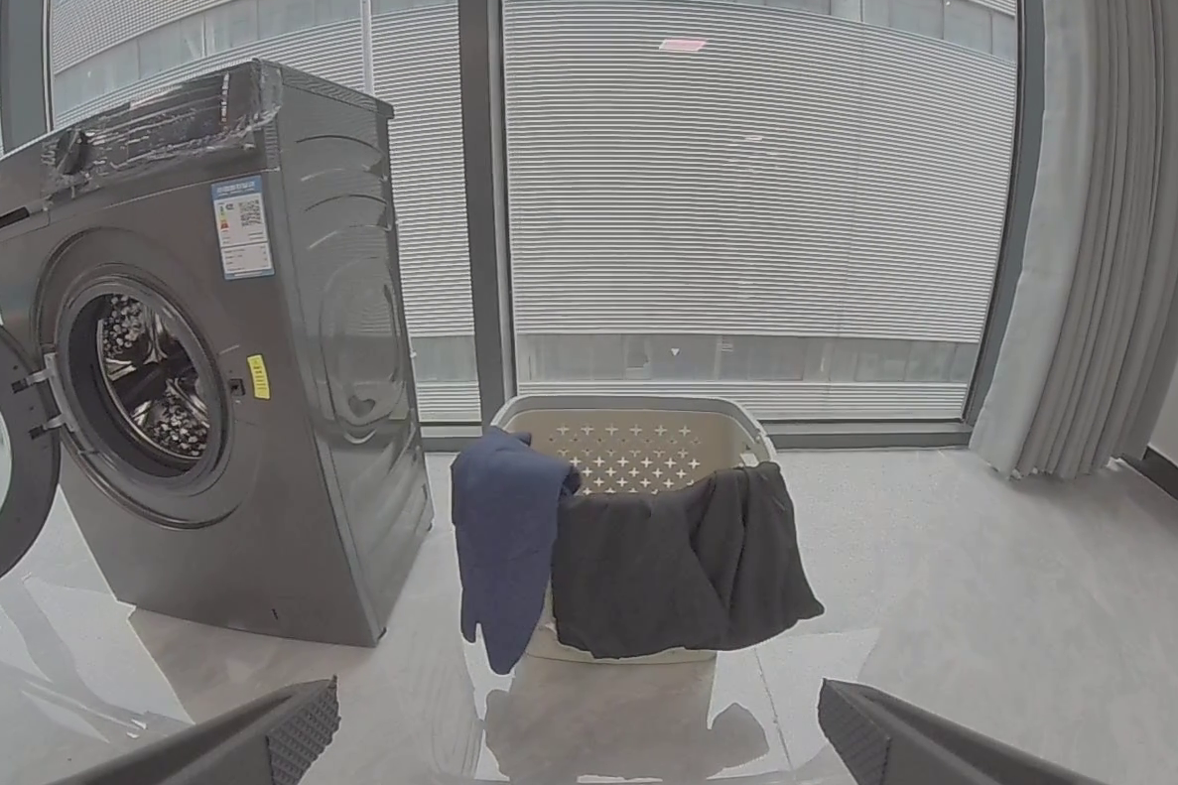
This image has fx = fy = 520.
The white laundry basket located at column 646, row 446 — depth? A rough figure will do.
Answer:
85cm
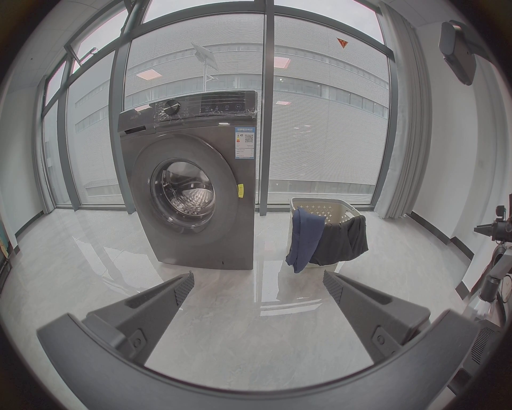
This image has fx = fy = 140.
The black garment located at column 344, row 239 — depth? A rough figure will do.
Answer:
60cm
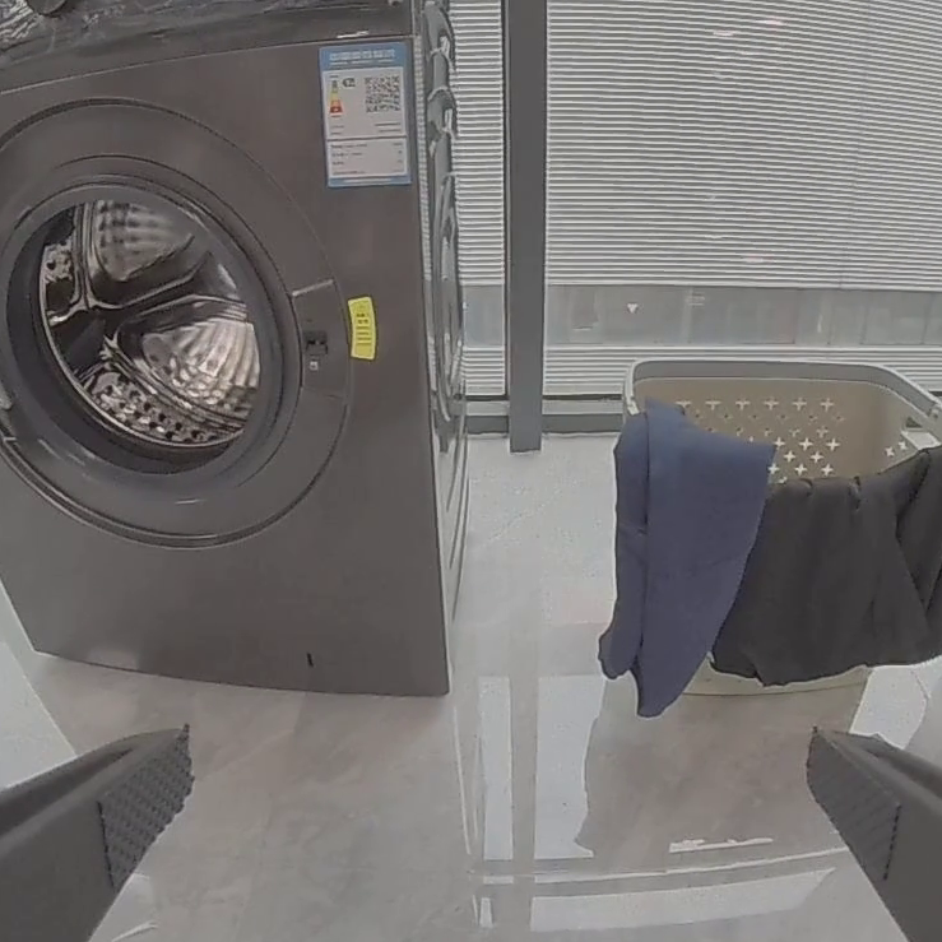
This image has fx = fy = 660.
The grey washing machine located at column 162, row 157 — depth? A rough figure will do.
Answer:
51cm
